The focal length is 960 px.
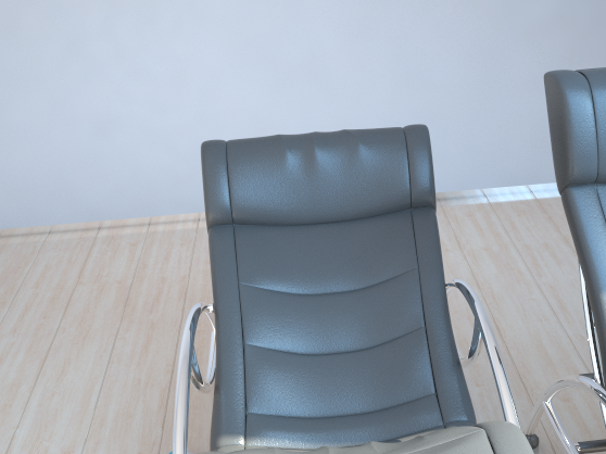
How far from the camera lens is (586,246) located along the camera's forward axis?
2366 mm

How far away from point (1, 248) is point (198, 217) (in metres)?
0.96

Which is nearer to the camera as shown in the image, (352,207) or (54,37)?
(352,207)

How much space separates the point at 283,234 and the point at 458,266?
148cm

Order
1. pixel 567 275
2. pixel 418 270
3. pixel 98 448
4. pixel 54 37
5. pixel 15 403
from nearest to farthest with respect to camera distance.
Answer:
pixel 418 270 → pixel 98 448 → pixel 15 403 → pixel 567 275 → pixel 54 37

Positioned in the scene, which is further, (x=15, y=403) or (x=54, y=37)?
(x=54, y=37)

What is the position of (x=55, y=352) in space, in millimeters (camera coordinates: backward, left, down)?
(-3878, 955, 485)

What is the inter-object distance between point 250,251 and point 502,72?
7.61ft

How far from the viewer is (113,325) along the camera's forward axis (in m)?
4.05

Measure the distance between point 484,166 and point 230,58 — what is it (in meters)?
1.42

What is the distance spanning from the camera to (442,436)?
2.06 metres

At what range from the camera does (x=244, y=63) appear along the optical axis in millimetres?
4713

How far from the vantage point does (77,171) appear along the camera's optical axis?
16.1 feet

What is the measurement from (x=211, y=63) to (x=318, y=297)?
84.4 inches

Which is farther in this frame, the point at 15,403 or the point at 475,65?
the point at 475,65

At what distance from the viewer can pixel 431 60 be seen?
4737 mm

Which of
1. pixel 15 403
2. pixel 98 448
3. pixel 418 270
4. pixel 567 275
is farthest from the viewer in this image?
pixel 567 275

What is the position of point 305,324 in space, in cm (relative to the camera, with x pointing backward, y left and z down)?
(-282, -1, 28)

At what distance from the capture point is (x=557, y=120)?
2.42m

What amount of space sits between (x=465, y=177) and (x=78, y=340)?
84.3 inches

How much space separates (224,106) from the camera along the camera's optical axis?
4796 millimetres

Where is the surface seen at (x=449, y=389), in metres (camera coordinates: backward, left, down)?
(-2.64, -0.40, 0.44)

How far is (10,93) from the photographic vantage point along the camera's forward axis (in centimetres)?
474
